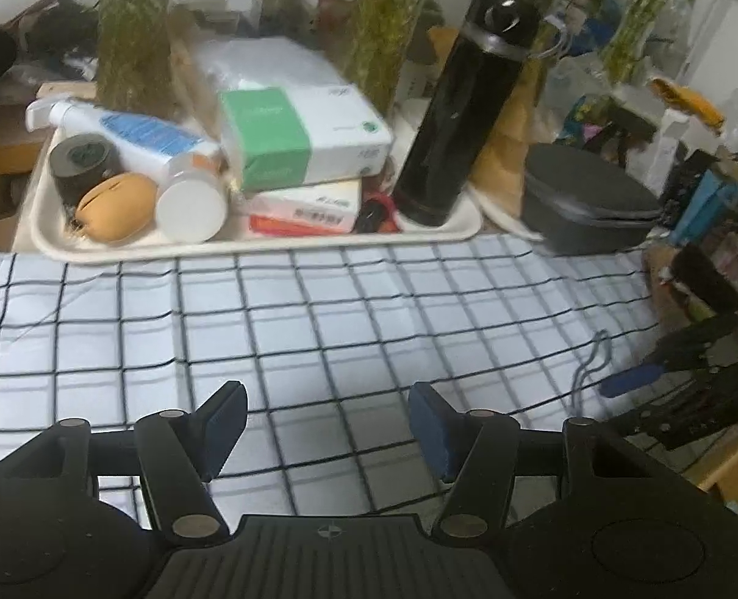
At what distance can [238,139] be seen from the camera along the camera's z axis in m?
0.323

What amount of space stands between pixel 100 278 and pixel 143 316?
0.050 meters

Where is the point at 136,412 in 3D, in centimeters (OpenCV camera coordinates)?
(-14.1, 7.1, 24.6)

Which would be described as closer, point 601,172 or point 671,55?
point 601,172

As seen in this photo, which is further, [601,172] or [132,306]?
[601,172]

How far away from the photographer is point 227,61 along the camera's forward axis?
40.1 cm

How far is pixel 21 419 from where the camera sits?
0.695ft

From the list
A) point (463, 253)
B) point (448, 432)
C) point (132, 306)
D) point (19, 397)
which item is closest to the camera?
point (448, 432)

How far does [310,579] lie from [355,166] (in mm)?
367

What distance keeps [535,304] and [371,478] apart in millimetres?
250

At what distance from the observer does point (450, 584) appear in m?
0.050

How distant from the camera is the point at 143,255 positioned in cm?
30.9

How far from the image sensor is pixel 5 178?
0.530 meters

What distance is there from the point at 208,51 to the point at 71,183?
0.213 m

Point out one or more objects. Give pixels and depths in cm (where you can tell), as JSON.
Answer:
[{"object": "grey zip case", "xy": [583, 199], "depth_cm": 44.3}, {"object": "cloth", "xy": [272, 321], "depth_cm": 32.4}, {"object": "green tissue pack", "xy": [296, 138], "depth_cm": 33.8}, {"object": "black flask", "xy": [467, 108], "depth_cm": 36.4}, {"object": "cable", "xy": [592, 364]}, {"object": "cream tray", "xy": [46, 242], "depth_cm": 28.5}]

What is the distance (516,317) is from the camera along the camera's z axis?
408 mm

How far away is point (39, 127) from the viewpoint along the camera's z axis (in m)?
0.350

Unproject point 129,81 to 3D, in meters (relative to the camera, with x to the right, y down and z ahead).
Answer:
(-0.235, -0.219, 0.368)
